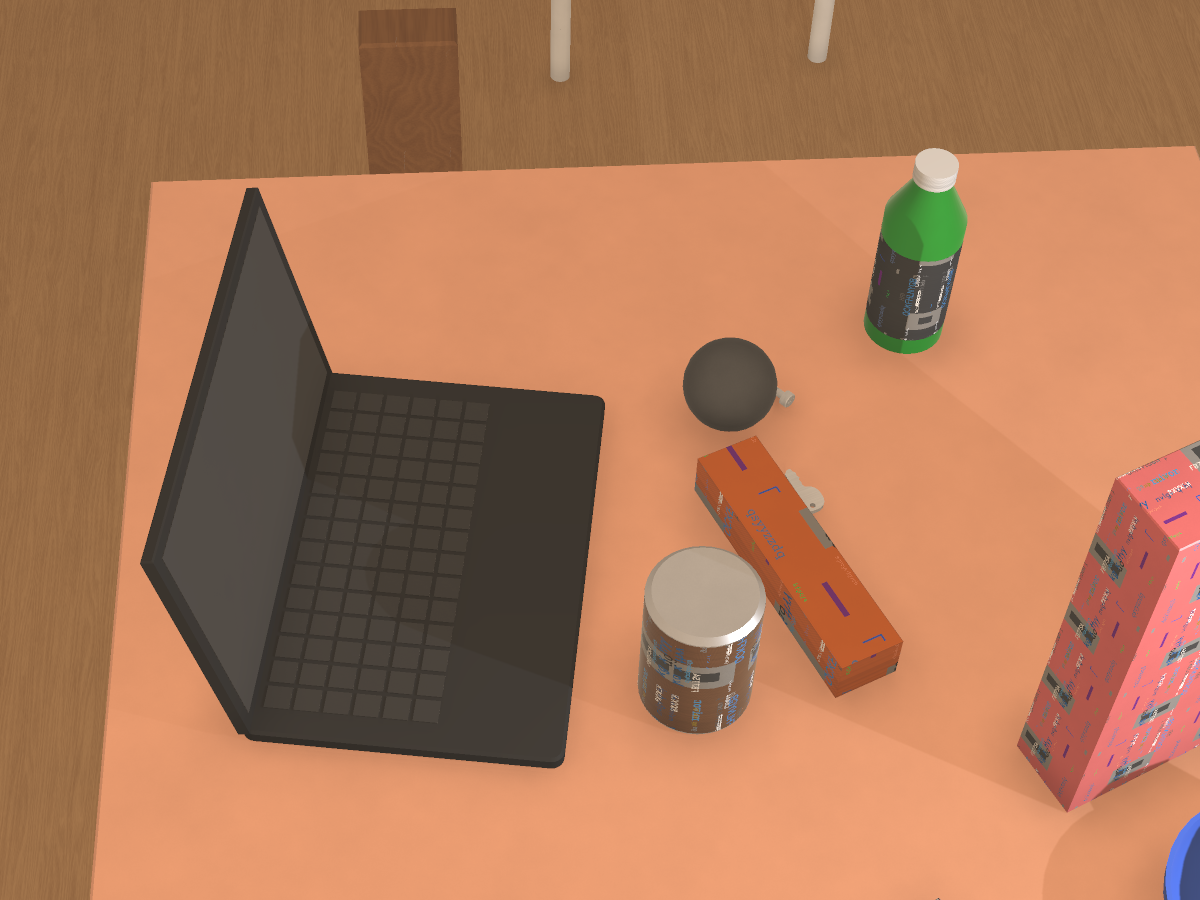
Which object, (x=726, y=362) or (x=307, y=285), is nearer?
(x=726, y=362)

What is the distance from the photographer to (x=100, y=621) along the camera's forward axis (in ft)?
7.66

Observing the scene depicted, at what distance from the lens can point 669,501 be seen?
141.0 centimetres

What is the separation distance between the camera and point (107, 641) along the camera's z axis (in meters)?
2.32

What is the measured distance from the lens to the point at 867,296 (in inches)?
60.44

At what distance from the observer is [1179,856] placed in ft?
3.96

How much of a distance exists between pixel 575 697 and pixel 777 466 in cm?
21.5

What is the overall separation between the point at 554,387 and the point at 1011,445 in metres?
0.33

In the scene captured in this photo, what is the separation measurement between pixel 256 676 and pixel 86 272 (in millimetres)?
1506

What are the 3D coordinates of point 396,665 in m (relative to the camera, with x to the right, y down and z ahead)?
(-0.131, 0.139, 1.306)

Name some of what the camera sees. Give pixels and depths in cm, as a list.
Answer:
- key [806,492]: 141.3 cm
- box [798,566]: 133.3 cm

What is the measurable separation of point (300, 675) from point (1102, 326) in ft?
2.15

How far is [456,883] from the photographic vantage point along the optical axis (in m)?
1.23

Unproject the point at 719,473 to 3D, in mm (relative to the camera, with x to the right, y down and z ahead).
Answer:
(81, 16, 1379)

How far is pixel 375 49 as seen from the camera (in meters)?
2.52

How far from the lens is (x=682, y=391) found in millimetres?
1472

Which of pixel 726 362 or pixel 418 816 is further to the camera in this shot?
pixel 726 362

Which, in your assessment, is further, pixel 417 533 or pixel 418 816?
pixel 417 533
